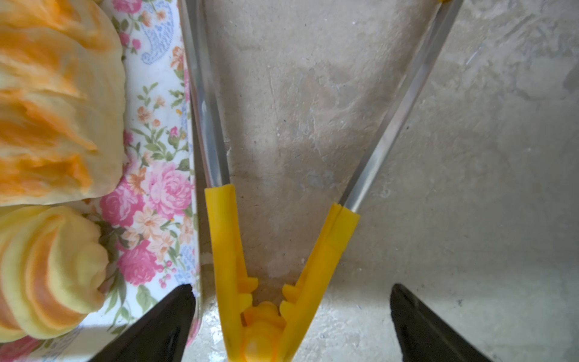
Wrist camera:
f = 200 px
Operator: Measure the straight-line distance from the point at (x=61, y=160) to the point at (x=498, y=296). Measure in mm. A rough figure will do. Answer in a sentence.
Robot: The distance of the point at (x=61, y=160) from the point at (x=498, y=296) is about 259 mm.
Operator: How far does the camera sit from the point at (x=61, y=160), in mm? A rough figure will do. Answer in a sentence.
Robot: The camera sees the point at (x=61, y=160) at a depth of 104 mm.
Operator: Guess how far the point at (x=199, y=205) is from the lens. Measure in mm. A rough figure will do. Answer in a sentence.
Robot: The point at (x=199, y=205) is at a depth of 133 mm.
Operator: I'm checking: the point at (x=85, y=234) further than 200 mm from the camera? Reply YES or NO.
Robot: NO
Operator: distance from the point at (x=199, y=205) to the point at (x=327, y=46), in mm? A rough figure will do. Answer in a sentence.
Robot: The real-world distance between the point at (x=199, y=205) and the point at (x=327, y=46) is approximately 127 mm.
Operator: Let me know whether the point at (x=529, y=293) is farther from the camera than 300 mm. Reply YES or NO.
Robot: NO
